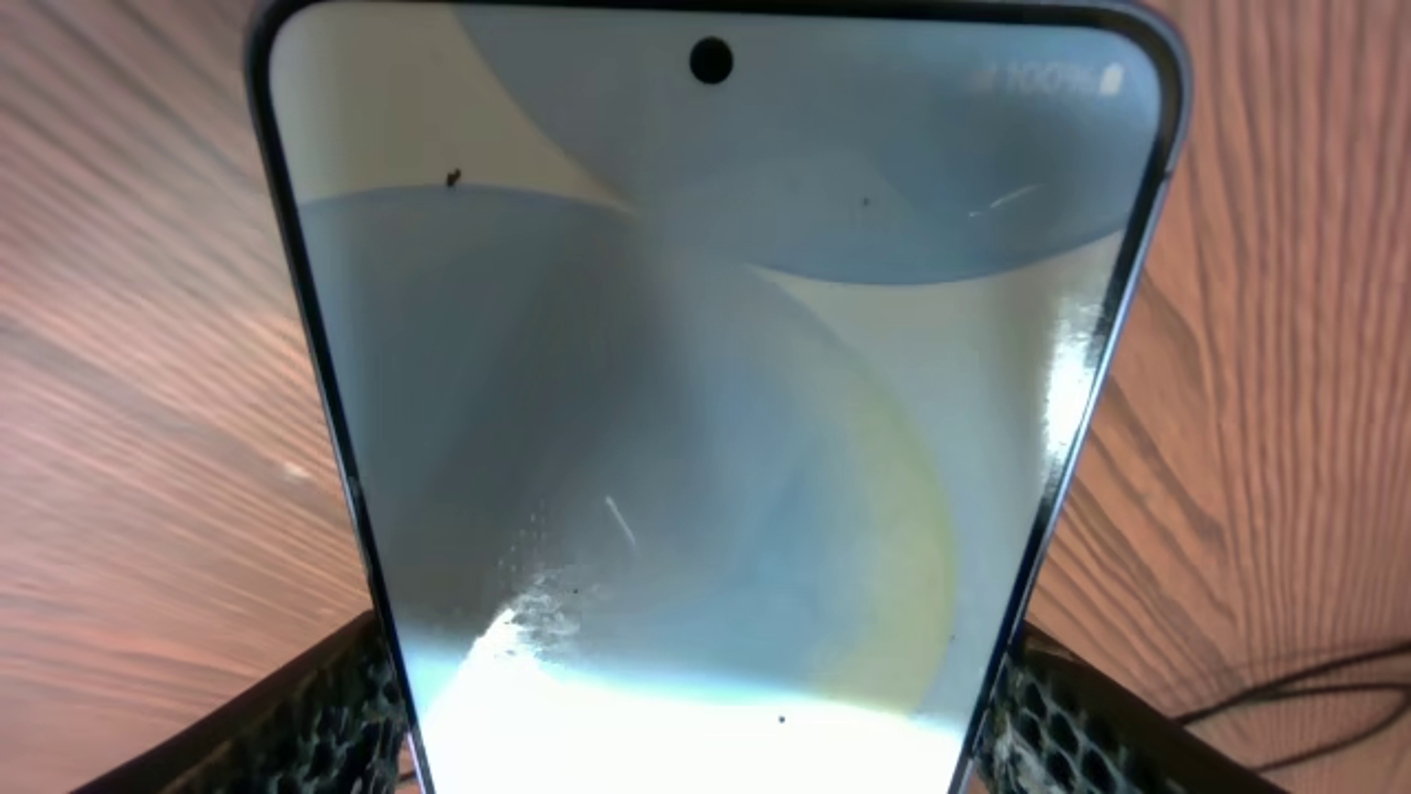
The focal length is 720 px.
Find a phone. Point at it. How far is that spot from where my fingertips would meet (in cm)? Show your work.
Where the fingertips would meet: at (700, 652), depth ≈ 9.5 cm
Phone: at (717, 243), depth ≈ 6.3 cm
Ahead = object depth - fingertip depth = 6.3 - 9.5 = -3.2 cm
Right of the fingertips ≈ 0.2 cm
Down from the fingertips ≈ -4.7 cm
Distance = √(ahead² + right² + down²) = √((-3.2)² + 0.2² + (-4.7)²) = 5.7 cm
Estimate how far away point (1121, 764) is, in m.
0.064
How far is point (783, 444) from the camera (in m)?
0.071
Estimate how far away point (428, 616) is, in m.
0.083
